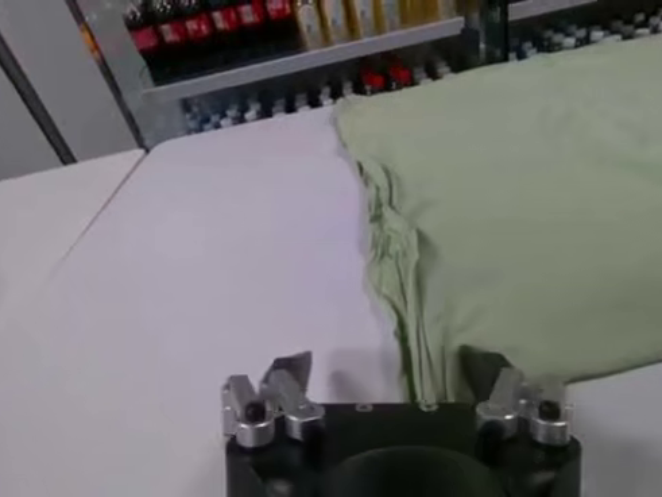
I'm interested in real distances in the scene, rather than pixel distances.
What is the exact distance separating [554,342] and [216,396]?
7.43 inches

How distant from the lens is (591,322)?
233 millimetres

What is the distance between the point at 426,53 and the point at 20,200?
1.20 metres

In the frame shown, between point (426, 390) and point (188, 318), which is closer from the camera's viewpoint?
point (426, 390)

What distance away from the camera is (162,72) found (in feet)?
4.03

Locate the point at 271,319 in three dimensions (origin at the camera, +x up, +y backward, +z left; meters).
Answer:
(-0.047, -0.295, 0.038)

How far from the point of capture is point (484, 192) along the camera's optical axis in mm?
351

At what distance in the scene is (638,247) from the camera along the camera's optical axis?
268 mm

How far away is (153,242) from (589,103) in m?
0.45

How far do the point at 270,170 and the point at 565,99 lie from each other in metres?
0.32

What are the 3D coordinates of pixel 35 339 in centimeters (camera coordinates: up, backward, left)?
(-6.6, -33.4, 21.4)

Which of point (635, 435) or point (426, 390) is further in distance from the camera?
point (426, 390)

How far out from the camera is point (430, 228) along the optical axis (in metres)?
0.33

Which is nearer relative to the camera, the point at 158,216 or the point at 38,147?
the point at 158,216

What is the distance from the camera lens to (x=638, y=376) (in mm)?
204

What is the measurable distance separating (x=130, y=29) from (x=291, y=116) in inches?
32.38

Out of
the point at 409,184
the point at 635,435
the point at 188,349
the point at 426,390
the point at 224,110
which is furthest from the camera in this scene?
the point at 224,110

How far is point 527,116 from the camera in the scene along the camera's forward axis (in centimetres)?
44.2

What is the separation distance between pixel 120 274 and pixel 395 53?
1.23 metres

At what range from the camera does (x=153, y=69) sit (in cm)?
122.4

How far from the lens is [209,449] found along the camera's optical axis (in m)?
0.23

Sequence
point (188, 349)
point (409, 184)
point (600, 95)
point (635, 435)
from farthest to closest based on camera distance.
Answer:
point (600, 95)
point (409, 184)
point (188, 349)
point (635, 435)

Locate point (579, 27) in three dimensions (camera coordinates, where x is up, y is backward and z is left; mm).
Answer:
(656, -1278, -740)
